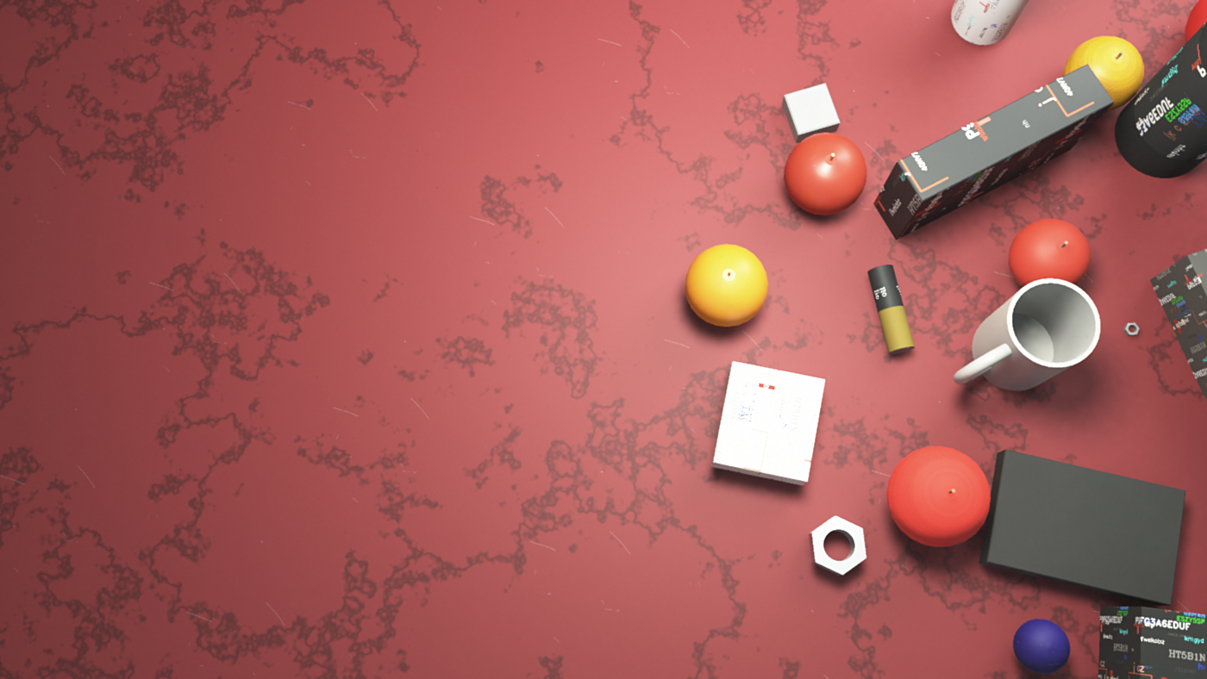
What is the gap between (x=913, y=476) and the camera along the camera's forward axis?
836 mm

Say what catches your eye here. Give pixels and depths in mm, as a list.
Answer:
- box [1083, 527]: 859 mm
- battery [891, 309]: 906 mm

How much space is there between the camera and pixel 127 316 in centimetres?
95.2

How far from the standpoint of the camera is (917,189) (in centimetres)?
85.1

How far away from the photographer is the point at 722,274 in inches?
34.50

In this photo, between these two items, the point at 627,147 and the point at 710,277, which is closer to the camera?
the point at 710,277

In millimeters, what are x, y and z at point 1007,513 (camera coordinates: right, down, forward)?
(308, 133, 864)

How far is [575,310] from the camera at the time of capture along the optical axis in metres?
0.937

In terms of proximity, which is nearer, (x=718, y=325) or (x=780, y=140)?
(x=718, y=325)

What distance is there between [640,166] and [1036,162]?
0.326 meters

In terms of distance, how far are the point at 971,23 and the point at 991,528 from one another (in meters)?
0.418

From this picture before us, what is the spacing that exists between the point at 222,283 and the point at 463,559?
31.1 centimetres

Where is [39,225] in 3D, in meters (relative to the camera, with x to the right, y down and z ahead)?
(-0.485, -0.098, 0.973)

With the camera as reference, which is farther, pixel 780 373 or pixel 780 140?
pixel 780 140

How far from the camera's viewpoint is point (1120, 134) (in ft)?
3.091

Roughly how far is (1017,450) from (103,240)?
0.778m

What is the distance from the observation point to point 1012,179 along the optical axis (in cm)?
94.6

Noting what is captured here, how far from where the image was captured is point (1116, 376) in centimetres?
90.7
